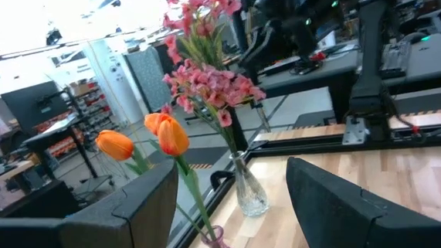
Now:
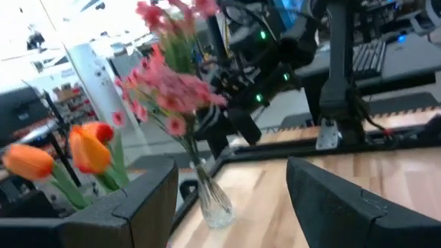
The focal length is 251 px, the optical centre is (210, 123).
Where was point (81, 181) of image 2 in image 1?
[98, 173]
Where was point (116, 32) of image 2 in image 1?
[130, 28]
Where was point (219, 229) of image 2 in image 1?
[254, 217]
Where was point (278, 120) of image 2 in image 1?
[292, 119]
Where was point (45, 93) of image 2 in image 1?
[66, 87]
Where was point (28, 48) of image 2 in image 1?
[47, 43]
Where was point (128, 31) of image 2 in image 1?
[143, 28]
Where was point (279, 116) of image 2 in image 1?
[294, 114]
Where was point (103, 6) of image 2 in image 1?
[118, 3]
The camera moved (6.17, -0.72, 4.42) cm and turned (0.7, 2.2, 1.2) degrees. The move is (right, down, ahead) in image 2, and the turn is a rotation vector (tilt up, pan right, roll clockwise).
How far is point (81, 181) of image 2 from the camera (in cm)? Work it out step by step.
Same point in image 1: (98, 173)
Lens distortion: small
Without the rotation = (98, 173) rotated by (-0.7, -2.2, -1.2) degrees = (87, 180)
Parallax in x = 87 − 81 = 6 px, too small to triangulate
Depth by eye ≈ 334.2 cm
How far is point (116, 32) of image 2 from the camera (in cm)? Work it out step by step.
Same point in image 1: (130, 28)
Lens distortion: small
Without the rotation = (130, 28) rotated by (-0.7, -2.2, -1.2) degrees = (118, 32)
Parallax in x = 118 − 116 = 2 px, too small to triangulate
Depth by eye ≈ 526.6 cm
